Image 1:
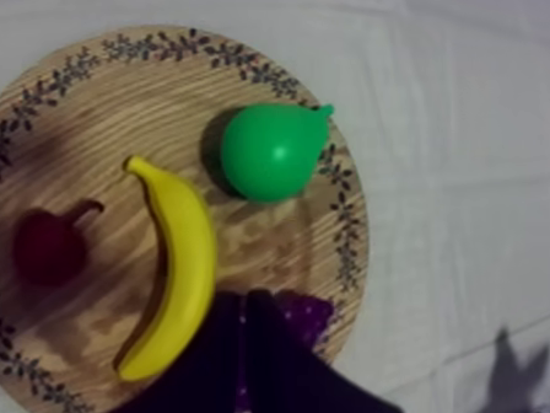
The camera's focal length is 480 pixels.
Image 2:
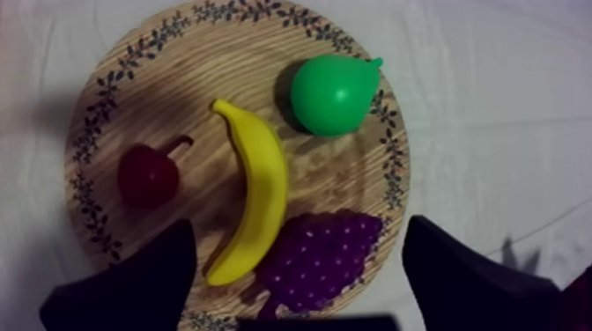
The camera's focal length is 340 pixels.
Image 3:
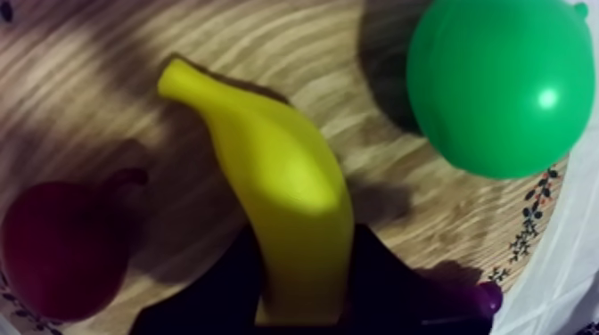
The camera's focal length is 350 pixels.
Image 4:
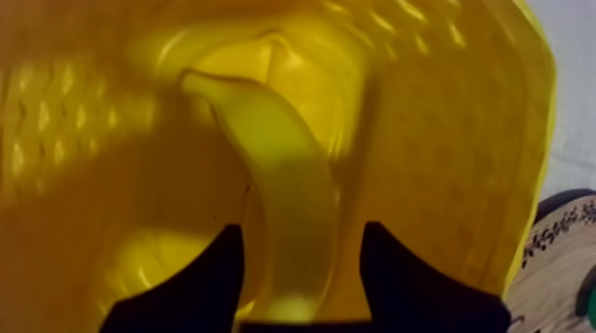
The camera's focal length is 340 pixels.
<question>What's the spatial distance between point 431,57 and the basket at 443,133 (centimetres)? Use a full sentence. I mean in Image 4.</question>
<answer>The actual distance between point 431,57 and the basket at 443,133 is close to 3.4 cm.</answer>
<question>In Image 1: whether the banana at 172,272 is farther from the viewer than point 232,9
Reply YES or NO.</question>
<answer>NO</answer>
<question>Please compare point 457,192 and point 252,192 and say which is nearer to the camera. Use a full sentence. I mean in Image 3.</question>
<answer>Between point 252,192 and point 457,192, the nearer to the camera turns out to be point 252,192.</answer>
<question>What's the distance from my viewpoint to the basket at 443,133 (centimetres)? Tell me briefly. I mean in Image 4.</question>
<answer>The basket at 443,133 is at a depth of 13.9 cm.</answer>
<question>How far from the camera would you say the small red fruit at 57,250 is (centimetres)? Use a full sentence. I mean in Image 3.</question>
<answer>The scene depth at the small red fruit at 57,250 is 8.3 cm.</answer>
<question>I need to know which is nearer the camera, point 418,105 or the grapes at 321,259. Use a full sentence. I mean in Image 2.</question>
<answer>When point 418,105 and the grapes at 321,259 are compared by distance to the camera, the closer is the grapes at 321,259.</answer>
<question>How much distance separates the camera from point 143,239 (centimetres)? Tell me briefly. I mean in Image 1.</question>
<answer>Point 143,239 sits 33.5 cm from the camera.</answer>
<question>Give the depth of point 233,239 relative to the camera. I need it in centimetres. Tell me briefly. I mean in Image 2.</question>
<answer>Along the camera's viewing axis, point 233,239 is 28.4 cm out.</answer>
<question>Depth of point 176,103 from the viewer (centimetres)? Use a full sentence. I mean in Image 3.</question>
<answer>Seen from the camera, point 176,103 lies at a depth of 11.1 cm.</answer>
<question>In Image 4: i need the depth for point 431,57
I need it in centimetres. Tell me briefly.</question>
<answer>The camera sees point 431,57 at a depth of 13.8 cm.</answer>
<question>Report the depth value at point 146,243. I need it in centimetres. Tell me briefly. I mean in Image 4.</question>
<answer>The camera is separated from point 146,243 by 18.3 cm.</answer>
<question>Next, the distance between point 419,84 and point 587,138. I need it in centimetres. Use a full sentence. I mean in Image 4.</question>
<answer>The vector from point 419,84 to point 587,138 has a length of 22.0 cm.</answer>
